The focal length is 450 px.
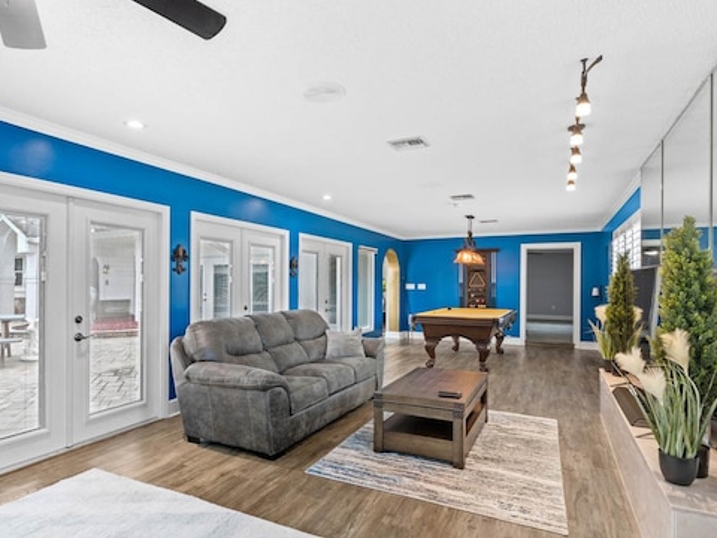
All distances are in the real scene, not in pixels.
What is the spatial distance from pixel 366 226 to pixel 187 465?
6.53 meters

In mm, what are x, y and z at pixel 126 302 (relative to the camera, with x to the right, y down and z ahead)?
(-2148, 310, 3954)

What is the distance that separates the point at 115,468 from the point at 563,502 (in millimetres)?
3028

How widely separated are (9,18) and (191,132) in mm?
2213

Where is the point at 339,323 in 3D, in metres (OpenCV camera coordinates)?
(-0.37, 1.02, 8.30)

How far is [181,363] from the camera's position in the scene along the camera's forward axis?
3.73 m

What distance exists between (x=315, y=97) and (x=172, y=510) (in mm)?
2701

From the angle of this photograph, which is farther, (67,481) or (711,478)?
(67,481)

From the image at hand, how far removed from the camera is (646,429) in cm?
286

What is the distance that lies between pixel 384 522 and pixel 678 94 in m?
3.17

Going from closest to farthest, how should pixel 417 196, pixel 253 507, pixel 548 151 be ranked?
pixel 253 507 → pixel 548 151 → pixel 417 196

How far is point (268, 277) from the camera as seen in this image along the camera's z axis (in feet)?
19.8

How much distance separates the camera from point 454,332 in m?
6.98

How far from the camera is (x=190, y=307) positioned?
460 cm

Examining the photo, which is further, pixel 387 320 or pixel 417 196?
pixel 387 320

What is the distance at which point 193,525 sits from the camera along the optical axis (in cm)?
241

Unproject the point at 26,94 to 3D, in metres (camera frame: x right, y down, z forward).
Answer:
(-2.17, -1.13, 2.75)

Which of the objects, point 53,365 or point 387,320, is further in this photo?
point 387,320

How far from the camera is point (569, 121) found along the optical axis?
342cm

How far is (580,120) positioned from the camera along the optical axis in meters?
3.31

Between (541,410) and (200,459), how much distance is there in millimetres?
3463

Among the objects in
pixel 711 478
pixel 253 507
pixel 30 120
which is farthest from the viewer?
pixel 30 120

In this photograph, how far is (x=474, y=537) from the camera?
7.96ft
